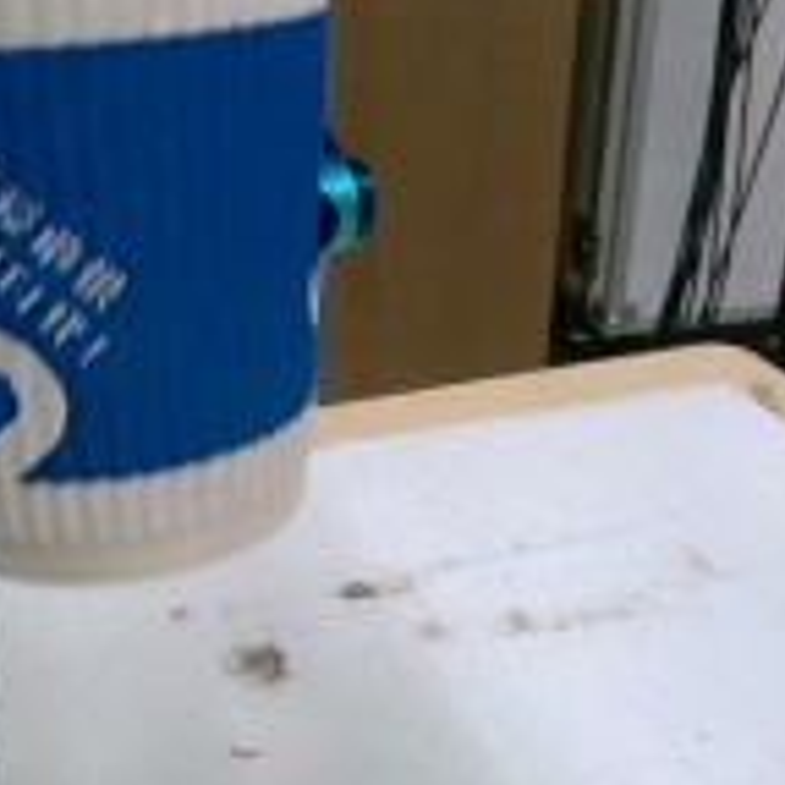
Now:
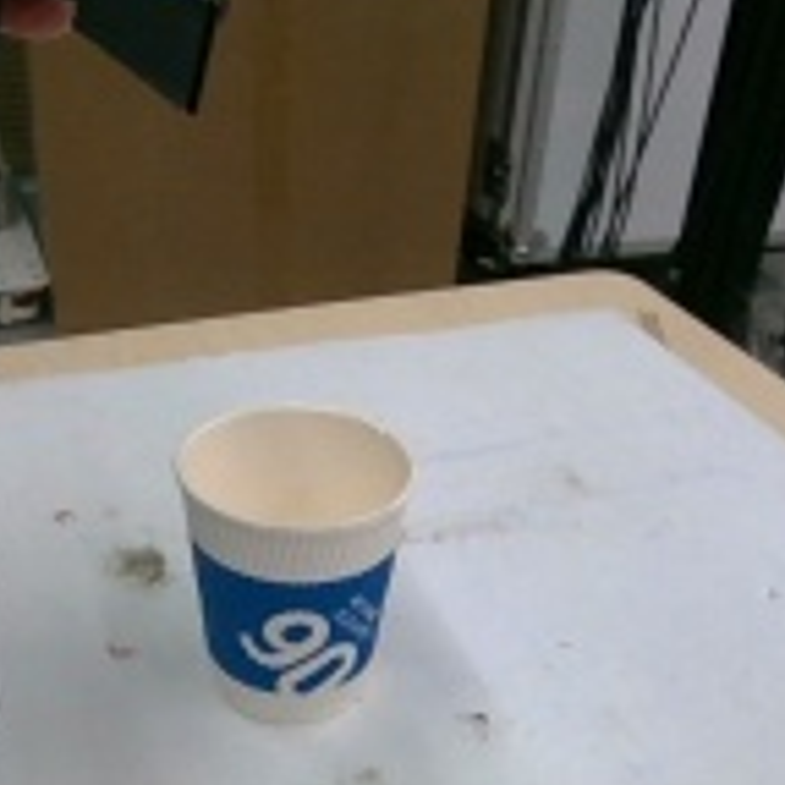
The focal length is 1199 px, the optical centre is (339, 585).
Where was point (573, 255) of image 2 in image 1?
[671, 327]
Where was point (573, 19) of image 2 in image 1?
[657, 95]
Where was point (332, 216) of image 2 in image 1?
[422, 299]
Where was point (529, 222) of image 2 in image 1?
[619, 294]
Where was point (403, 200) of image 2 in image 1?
[492, 280]
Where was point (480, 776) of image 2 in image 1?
out of view
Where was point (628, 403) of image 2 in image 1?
[750, 479]
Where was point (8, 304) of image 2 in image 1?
hidden
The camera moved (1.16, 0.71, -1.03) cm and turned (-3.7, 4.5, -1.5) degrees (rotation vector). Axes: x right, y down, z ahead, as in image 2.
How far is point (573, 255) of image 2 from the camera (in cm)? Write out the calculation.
Match in image 1: (671, 327)
Lens distortion: small
With the camera's turn undone = (671, 327) rotated by (3.7, -4.5, 1.5) degrees = (584, 258)
Shift in x = 584 − 573 = 11 px
Pixels from centre = 584 − 339 = 245 px
Depth = (focal length × move right − pixels from centre × move ahead) / shift = (1199 × 1.16 − 245 × (-1.03)) / 11 = (1390.84 − (-252.35)) / 11 = 1643.19 / 11 = 149.4 cm
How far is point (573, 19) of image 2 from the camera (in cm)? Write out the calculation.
Match in image 1: (657, 95)
Lens distortion: small
With the camera's turn undone = (657, 95) rotated by (3.7, -4.5, 1.5) degrees = (579, 19)
Shift in x = 579 − 573 = 6 px, too small to triangulate
Depth ≈ 204.0 cm
